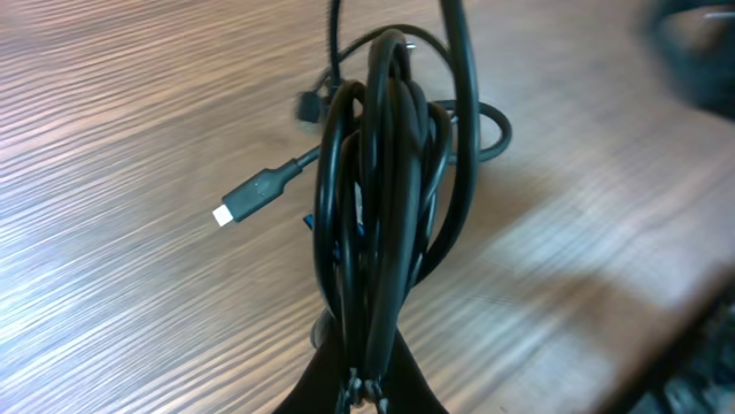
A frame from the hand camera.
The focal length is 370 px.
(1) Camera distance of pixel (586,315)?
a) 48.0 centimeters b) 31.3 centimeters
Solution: b
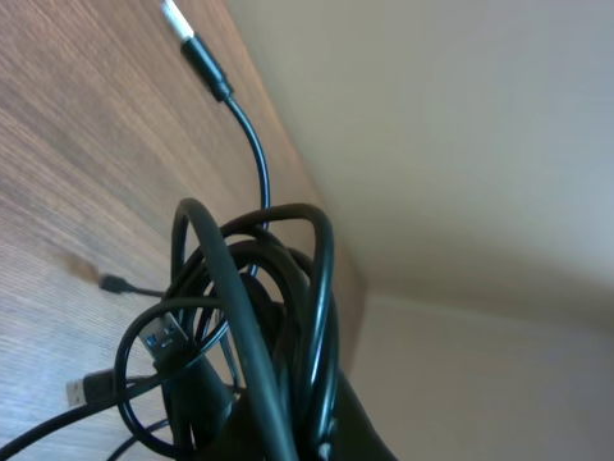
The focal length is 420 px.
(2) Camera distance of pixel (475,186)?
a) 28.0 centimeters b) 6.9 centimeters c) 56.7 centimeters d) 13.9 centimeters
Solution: c
